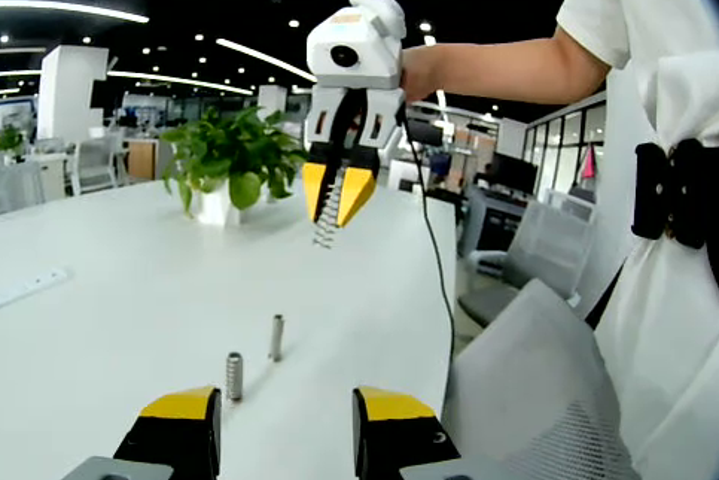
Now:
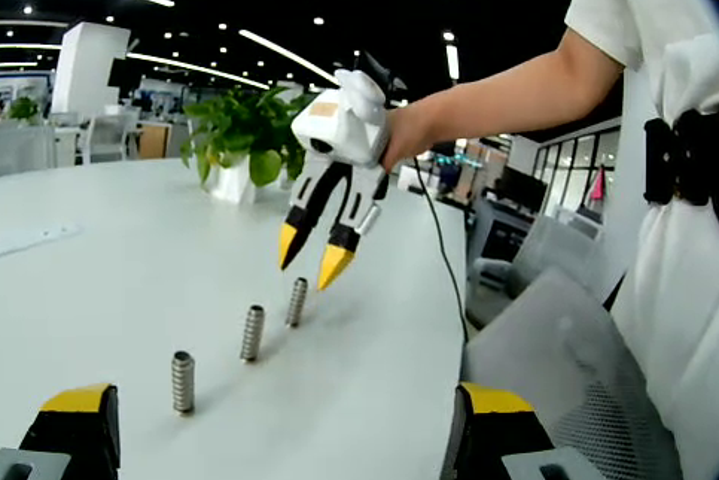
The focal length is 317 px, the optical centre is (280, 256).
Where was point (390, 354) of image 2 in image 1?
[374, 377]
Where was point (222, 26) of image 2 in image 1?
[199, 36]
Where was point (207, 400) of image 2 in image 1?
hidden
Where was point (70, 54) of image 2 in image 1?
[51, 78]
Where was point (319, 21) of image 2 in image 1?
[294, 24]
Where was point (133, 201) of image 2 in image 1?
[120, 236]
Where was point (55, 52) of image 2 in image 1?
[36, 77]
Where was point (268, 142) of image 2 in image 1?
[245, 164]
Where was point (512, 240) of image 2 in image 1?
[507, 226]
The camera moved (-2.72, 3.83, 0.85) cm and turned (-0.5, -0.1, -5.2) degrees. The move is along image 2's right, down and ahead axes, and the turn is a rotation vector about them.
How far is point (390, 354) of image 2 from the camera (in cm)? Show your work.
Match in image 1: (374, 377)
Lens distortion: too large to triangulate
Estimated depth ≈ 33.3 cm
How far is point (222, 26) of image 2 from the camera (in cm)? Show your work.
Match in image 1: (199, 36)
Lens distortion: too large to triangulate
Estimated depth ≈ 443.8 cm
